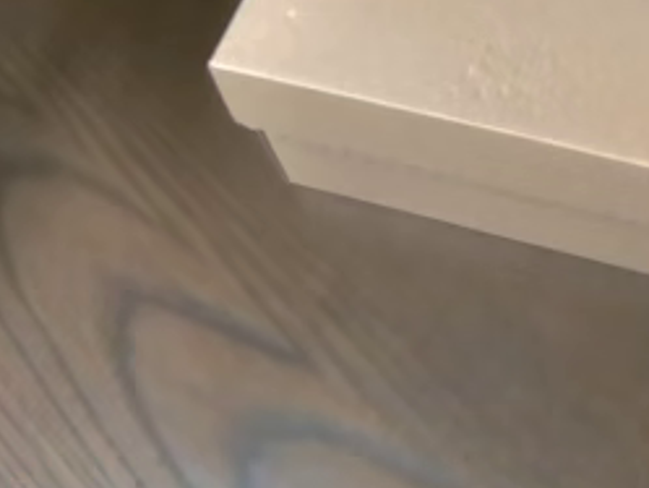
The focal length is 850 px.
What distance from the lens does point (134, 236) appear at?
443 mm

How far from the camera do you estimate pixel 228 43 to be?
1.116 ft

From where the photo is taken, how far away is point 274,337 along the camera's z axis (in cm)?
40.1

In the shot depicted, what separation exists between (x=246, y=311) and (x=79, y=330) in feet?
0.269

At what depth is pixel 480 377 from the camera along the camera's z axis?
369 millimetres

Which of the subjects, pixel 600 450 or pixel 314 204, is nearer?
pixel 600 450

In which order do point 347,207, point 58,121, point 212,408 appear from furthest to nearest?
point 58,121 → point 347,207 → point 212,408

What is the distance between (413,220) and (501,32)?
12.0 cm

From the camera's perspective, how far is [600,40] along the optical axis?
0.986 ft

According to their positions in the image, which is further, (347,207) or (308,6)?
(347,207)

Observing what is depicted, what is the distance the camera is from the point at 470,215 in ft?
1.267

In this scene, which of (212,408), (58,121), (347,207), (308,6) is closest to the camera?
(308,6)

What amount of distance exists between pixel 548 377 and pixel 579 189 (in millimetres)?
97

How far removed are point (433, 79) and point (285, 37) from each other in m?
0.063

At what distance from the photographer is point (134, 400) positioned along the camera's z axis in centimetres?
40.5

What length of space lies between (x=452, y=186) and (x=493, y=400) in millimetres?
95

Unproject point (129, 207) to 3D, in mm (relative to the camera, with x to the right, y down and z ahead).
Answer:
(-96, -18, 451)

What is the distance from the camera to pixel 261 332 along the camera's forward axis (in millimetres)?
404

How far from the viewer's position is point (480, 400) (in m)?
0.365

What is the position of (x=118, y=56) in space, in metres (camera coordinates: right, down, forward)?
(-0.111, -0.104, 0.495)

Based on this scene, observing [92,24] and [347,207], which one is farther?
[92,24]

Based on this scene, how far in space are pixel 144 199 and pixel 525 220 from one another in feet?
0.648

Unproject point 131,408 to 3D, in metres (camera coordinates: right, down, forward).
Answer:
(-0.086, 0.075, 0.404)
